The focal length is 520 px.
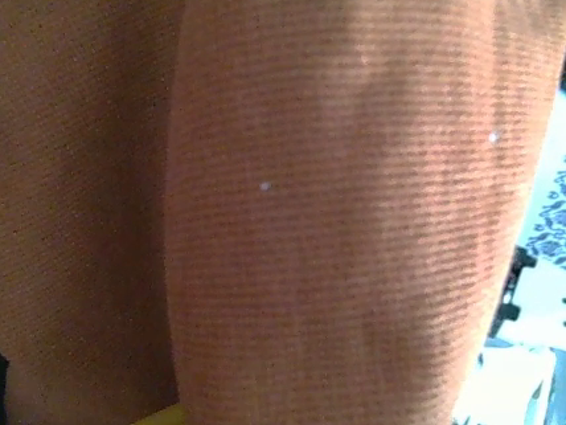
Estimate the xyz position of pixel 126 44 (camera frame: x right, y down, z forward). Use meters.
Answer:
(-0.026, -0.028, 0.088)

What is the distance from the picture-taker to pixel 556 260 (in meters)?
0.81

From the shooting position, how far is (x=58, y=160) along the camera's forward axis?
9.1 cm

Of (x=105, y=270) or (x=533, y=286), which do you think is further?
(x=533, y=286)

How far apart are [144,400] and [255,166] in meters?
0.07

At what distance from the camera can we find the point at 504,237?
6.1 centimetres

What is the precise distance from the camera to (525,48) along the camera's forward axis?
6.2 cm

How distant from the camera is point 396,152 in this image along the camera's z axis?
54mm

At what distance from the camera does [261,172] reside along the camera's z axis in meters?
0.05

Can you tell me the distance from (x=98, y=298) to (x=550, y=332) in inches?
15.98

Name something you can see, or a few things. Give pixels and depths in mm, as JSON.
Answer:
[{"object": "pants", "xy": [360, 248], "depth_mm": 54}]

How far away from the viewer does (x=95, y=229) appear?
0.10 meters

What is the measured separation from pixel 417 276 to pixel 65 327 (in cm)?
7.4

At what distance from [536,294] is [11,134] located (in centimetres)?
42.6

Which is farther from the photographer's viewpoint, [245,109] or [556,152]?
[556,152]

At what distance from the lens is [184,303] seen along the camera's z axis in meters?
0.06

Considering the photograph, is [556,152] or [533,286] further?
[556,152]

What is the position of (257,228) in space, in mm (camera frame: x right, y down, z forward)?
(-3, 2, 55)
